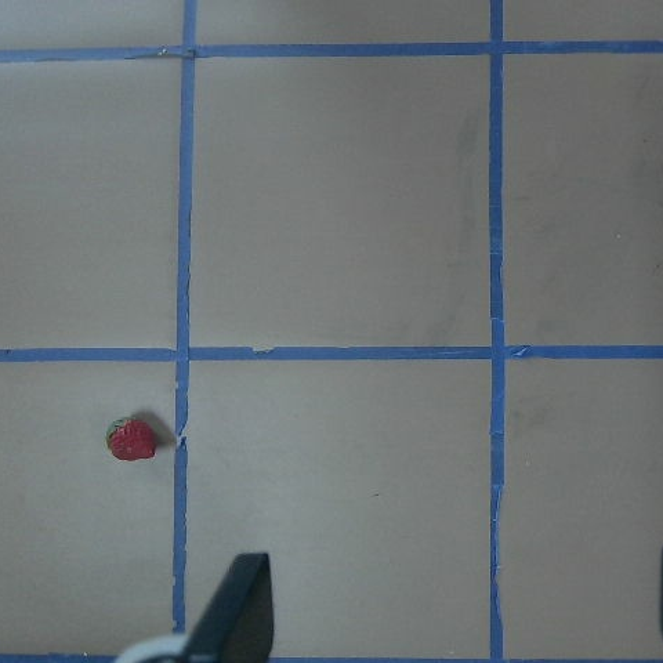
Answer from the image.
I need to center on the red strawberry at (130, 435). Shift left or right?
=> left
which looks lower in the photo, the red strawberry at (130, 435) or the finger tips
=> the finger tips
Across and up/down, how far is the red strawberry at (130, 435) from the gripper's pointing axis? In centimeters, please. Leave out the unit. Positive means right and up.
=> (-22.2, -4.9)
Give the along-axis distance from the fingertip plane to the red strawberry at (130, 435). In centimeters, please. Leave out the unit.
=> 30.3
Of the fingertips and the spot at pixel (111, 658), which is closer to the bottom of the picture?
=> the spot at pixel (111, 658)
